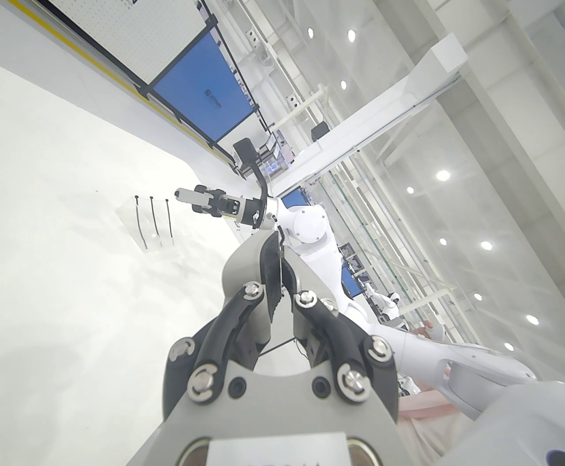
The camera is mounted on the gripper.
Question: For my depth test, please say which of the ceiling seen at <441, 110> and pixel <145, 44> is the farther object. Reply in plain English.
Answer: Between pixel <145, 44> and the ceiling seen at <441, 110>, the one that lies farther from the camera is the ceiling seen at <441, 110>.

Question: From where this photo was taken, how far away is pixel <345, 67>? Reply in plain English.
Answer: The depth at pixel <345, 67> is 3.41 meters.

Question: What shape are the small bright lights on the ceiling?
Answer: Round

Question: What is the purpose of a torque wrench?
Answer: Tightening fasteners to a set torque

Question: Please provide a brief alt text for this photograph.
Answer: Robot gripper above a white surface in a bright indoor workspace

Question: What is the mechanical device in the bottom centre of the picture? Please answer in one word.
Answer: Gripper

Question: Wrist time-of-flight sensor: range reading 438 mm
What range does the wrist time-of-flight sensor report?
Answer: The wrist time-of-flight sensor reports a range of 438 mm.

